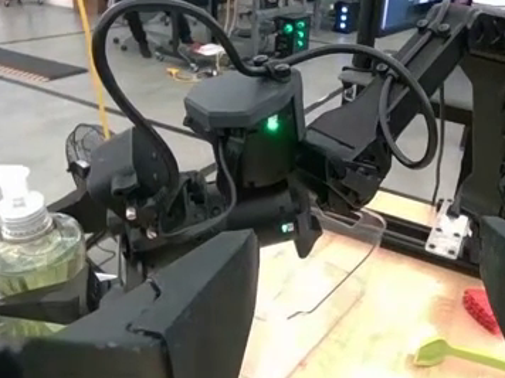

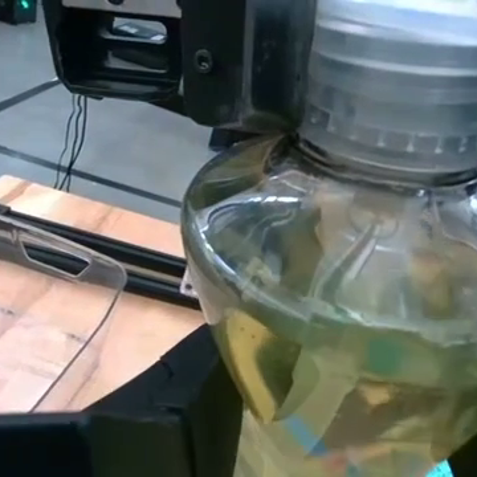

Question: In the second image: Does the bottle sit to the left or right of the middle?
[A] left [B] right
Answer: B

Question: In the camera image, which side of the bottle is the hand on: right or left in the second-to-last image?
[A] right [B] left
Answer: A

